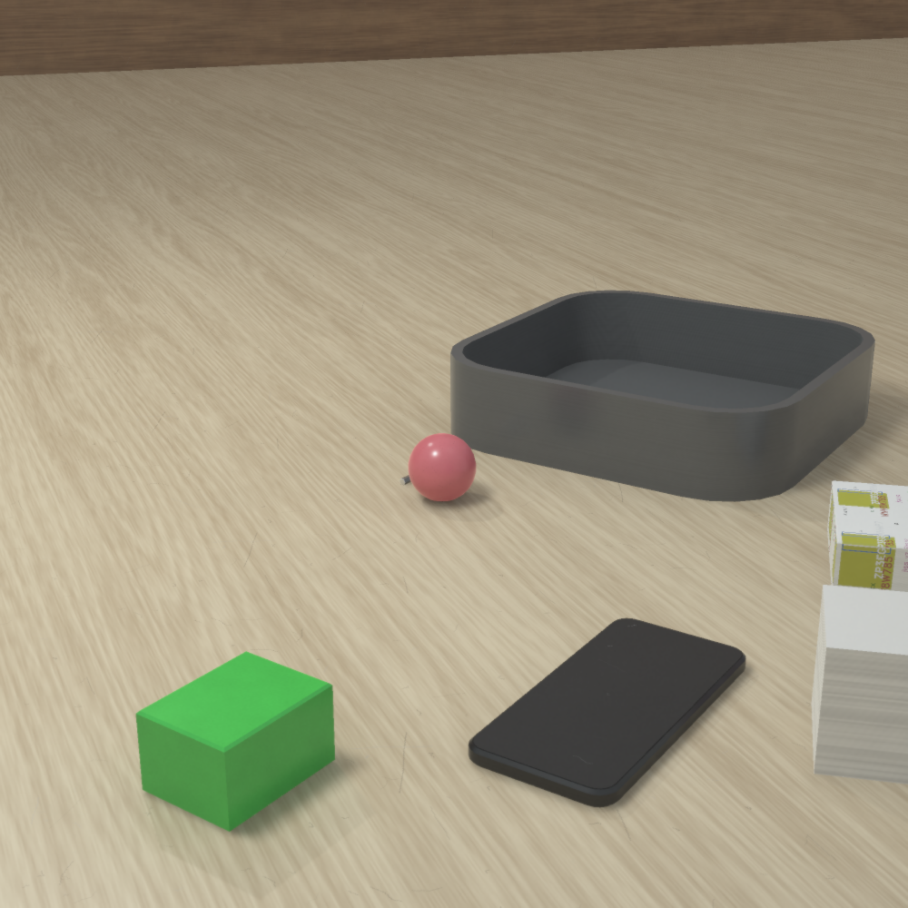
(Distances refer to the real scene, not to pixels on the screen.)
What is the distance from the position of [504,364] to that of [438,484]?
202 millimetres

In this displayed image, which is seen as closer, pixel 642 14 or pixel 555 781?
pixel 555 781

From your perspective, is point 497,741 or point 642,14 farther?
point 642,14

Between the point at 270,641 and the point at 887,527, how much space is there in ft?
1.038

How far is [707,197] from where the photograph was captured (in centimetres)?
174.2

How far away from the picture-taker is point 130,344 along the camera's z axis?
1162 millimetres

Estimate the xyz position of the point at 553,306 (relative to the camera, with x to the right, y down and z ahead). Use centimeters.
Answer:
(7.2, -10.7, 106.1)

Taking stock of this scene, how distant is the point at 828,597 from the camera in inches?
23.98

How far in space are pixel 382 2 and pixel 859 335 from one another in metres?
2.465

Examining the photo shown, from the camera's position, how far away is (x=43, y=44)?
9.800ft

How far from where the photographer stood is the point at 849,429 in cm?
95.5

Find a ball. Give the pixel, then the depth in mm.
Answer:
(441, 467), 833 mm

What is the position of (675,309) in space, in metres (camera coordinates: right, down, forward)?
(0.163, -0.107, 1.078)

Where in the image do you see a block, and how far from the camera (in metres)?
(236,739), 0.544 metres

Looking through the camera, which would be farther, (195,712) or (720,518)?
(720,518)

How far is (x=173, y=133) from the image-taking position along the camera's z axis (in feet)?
7.303

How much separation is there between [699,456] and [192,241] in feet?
2.682

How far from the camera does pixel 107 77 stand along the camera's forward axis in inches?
116.08

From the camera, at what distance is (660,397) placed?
3.370 feet
